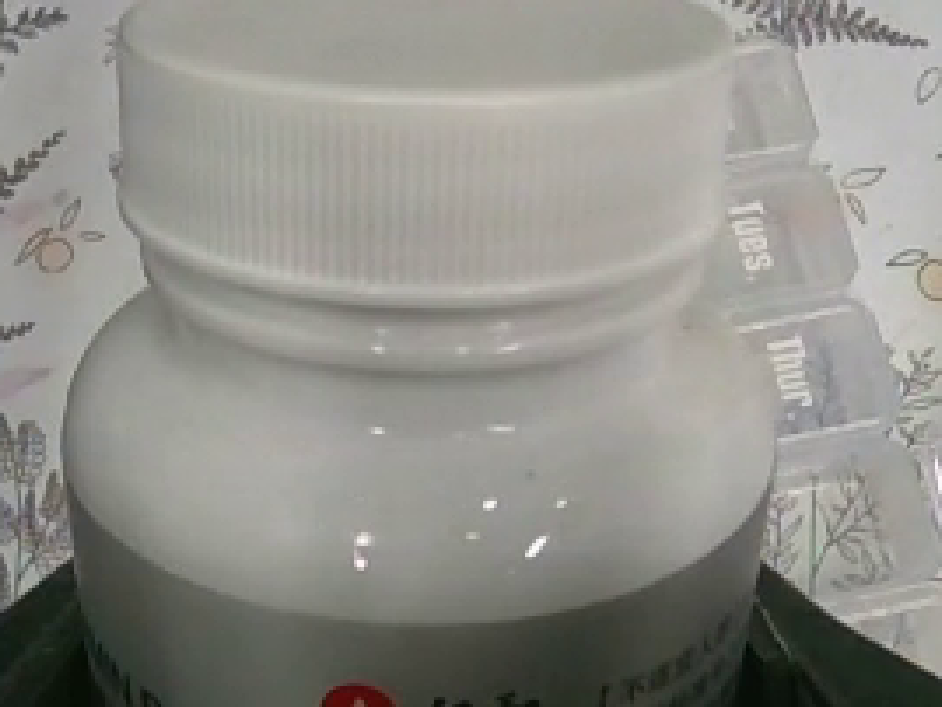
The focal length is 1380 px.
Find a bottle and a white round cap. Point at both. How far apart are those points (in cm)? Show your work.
Bottle: at (418, 439), depth ≈ 7.9 cm
White round cap: at (397, 131), depth ≈ 7.1 cm
Difference across the image ≈ 1.6 cm
Depth difference = 7.9 - 7.1 = 0.8 cm
Distance = sqrt(difference across the image^2 + depth difference^2) = sqrt(1.6^2 + 0.8^2) = 1.8 cm
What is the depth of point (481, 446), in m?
0.079
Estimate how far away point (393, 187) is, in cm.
7.3
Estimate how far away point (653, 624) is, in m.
0.084
